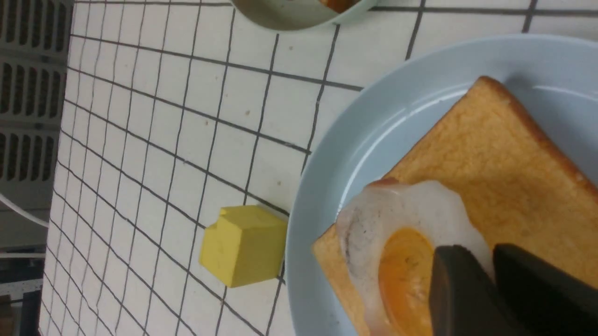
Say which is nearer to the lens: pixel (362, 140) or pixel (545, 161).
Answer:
Pixel (545, 161) is closer.
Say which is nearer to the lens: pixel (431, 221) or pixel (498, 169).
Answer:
Pixel (431, 221) is closer.
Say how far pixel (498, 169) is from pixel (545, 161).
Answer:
About 1.5 cm.
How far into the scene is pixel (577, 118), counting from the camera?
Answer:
The camera is 15.0 cm from pixel (577, 118).
